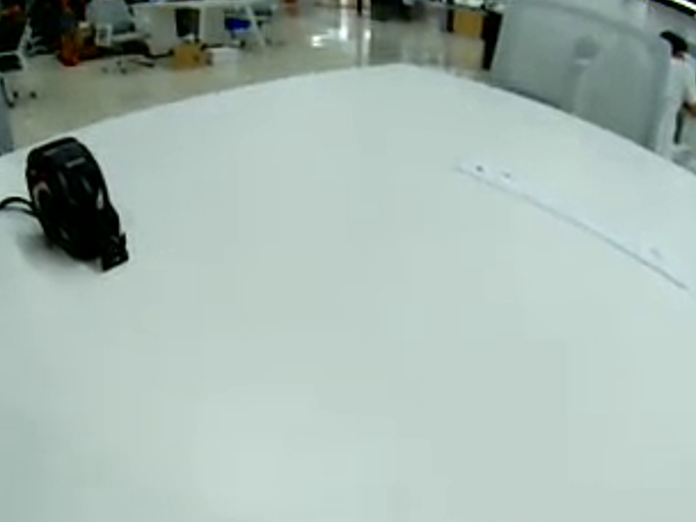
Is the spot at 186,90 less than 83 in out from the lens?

no

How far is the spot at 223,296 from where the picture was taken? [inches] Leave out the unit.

11.7

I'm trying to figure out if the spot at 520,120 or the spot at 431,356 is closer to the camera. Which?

spot at 431,356

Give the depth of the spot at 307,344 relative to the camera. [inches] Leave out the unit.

10.7

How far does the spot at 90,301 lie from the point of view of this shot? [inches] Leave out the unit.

10.9

